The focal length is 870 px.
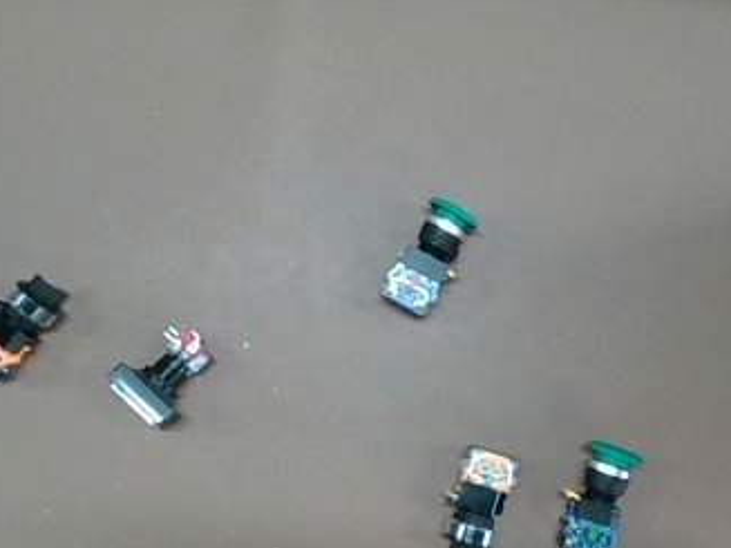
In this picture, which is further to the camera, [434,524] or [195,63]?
[195,63]

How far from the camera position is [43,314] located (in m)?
0.59

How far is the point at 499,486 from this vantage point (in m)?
0.58

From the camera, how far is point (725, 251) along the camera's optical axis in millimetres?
614

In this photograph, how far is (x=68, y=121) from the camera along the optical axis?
634 millimetres

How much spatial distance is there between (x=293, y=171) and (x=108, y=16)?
6.89 inches

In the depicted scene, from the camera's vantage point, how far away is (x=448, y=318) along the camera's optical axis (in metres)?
0.61

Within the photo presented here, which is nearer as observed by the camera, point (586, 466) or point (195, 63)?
point (586, 466)

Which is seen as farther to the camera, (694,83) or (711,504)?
(694,83)

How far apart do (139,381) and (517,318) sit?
26.4cm

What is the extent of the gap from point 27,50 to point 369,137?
254 mm

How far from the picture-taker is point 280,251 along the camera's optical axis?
61.9 cm

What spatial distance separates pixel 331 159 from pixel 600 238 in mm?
199

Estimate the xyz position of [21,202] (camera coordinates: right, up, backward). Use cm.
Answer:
(-24.5, 5.0, -62.7)

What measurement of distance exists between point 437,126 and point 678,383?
25.0 centimetres

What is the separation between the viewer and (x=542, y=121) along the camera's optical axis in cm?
62.8

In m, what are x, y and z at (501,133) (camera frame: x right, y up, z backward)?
(0.098, 0.099, -0.628)

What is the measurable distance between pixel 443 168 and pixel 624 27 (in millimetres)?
167

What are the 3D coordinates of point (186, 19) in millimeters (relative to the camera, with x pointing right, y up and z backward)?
(-128, 182, -642)

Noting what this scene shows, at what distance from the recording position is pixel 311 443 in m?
0.60

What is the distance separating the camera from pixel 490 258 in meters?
0.62
